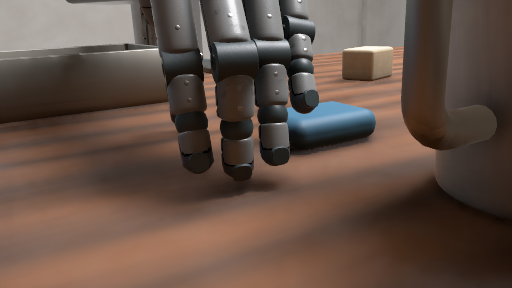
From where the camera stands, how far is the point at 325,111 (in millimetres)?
247

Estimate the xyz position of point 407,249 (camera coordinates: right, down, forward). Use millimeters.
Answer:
(47, 33, 132)

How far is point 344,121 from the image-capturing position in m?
0.238

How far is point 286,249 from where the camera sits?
0.135 m

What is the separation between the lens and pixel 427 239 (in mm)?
138

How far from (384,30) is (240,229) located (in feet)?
16.061

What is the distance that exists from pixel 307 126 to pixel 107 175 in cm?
10.5

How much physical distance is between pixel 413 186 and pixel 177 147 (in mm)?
135

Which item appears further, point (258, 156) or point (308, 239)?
point (258, 156)

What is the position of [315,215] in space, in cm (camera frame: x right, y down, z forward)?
(2.2, 2.6, 15.8)

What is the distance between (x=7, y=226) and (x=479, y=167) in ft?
0.569

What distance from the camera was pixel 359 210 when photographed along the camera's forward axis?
16.0 cm

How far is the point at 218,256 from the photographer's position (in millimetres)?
133

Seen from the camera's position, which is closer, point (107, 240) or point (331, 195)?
point (107, 240)

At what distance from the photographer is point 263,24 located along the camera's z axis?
182 millimetres

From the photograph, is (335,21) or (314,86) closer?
(314,86)

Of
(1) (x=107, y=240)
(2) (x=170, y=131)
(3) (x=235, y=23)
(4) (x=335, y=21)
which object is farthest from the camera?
(4) (x=335, y=21)

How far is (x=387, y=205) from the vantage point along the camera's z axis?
16.3 cm

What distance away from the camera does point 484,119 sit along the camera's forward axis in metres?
0.132

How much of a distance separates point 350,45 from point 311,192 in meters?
5.011

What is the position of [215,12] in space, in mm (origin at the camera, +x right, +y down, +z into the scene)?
(-16, -52, 170)

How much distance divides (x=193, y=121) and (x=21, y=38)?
370.1 cm

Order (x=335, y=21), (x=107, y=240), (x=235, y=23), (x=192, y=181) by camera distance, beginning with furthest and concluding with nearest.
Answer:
(x=335, y=21) → (x=192, y=181) → (x=235, y=23) → (x=107, y=240)
